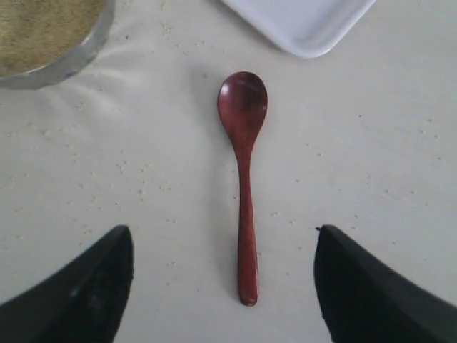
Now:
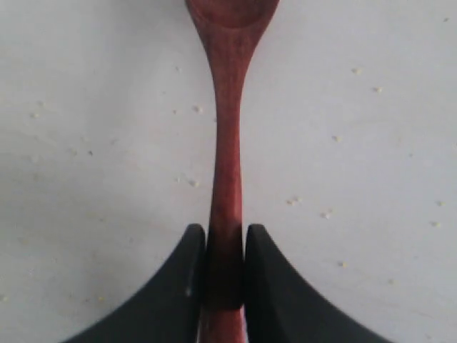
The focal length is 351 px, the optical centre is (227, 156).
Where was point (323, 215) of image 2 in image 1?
[291, 222]
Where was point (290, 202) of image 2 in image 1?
[273, 214]
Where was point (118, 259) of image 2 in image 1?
[184, 242]
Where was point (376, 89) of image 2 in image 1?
[320, 154]
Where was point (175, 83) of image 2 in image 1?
[213, 152]
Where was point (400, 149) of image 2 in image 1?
[333, 187]
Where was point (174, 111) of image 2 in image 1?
[212, 167]
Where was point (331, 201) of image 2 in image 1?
[295, 214]
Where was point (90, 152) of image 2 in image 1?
[170, 188]
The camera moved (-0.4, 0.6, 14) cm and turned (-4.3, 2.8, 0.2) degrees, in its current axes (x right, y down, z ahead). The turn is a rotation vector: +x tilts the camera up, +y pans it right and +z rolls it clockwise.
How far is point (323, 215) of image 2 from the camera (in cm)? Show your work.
Same point in image 1: (291, 222)
Lens distortion: small
Without the rotation = (291, 222) rotated by (4.3, -2.8, -0.2) degrees = (273, 194)
Shift in x = 273 − 323 = -50 px
Pixels from centre = 273 − 227 = 46 px
Depth = (focal length × move right − pixels from centre × move ahead) / shift = (351 × (-0.4) − 46 × 14) / (-50) = (-140.4 − 644) / (-50) = -784.4 / (-50) = 15.7 cm
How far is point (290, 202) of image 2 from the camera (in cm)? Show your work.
Same point in image 1: (273, 214)
Lens distortion: small
Without the rotation = (273, 214) rotated by (4.3, -2.8, -0.2) degrees = (255, 187)
Shift in x = 255 − 290 = -35 px
Pixels from centre = 255 − 227 = 28 px
Depth = (focal length × move right − pixels from centre × move ahead) / shift = (351 × (-0.4) − 28 × 14) / (-35) = (-140.4 − 392) / (-35) = -532.4 / (-35) = 15.2 cm
